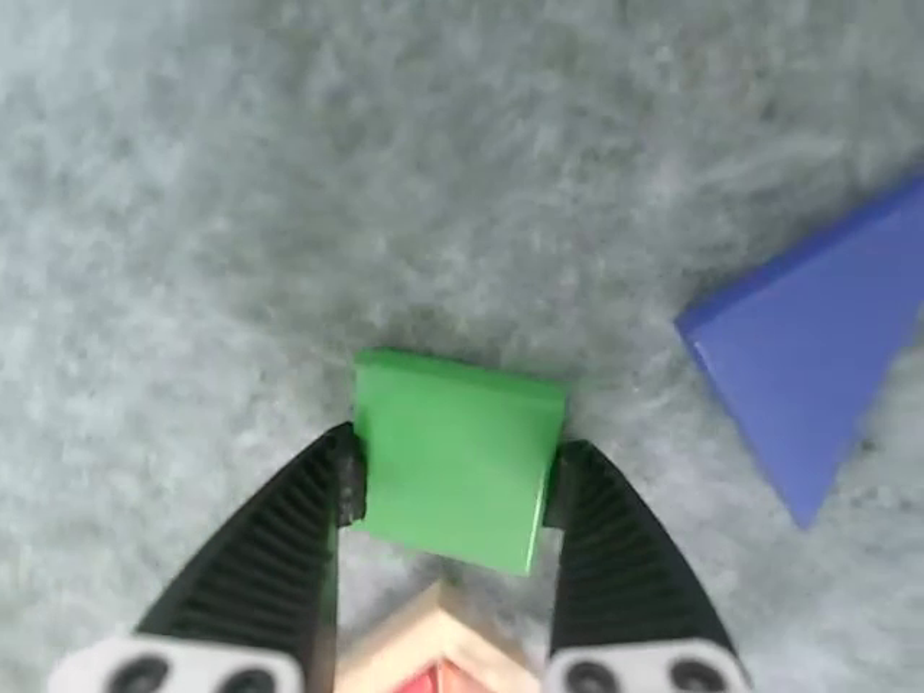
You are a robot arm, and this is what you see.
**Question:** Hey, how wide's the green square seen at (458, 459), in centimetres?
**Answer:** 3.3 cm

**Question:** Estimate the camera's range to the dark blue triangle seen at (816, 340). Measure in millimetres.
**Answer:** 105 mm

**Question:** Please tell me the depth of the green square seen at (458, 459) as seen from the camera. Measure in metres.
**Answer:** 0.113 m

